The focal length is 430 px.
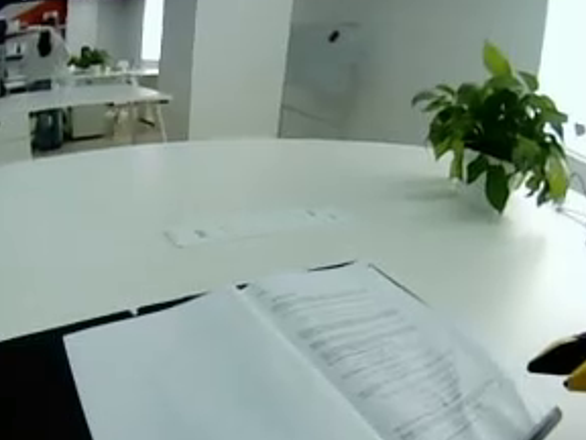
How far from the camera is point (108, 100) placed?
2208mm

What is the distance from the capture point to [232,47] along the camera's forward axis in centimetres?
278.4

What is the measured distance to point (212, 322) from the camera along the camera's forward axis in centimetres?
38.1

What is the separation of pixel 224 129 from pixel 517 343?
278.2cm

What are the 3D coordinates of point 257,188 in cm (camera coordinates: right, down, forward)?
(-6.5, -5.9, 79.7)

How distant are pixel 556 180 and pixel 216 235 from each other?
0.799m

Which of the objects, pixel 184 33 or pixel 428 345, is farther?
pixel 184 33

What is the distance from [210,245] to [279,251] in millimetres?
90

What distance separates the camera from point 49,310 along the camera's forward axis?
371mm

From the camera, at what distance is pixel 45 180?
2.475 ft

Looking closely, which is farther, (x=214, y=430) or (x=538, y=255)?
(x=538, y=255)

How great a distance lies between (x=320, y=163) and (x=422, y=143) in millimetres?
2034

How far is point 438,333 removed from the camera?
41.7 centimetres

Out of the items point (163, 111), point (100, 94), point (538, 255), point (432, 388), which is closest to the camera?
point (432, 388)

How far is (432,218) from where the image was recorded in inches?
31.16

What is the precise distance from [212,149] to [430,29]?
2321 mm

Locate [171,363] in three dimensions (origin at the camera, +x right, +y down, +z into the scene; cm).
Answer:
(-9.8, 11.5, 32.4)

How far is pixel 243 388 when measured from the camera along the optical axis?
30.9 centimetres

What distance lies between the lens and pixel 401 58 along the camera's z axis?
113.83 inches

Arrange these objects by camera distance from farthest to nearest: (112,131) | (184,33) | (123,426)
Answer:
1. (112,131)
2. (184,33)
3. (123,426)

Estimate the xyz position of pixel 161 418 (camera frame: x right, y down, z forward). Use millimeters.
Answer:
(-93, 139, 270)

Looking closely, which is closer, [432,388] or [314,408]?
[314,408]

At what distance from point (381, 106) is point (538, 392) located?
294.8 centimetres
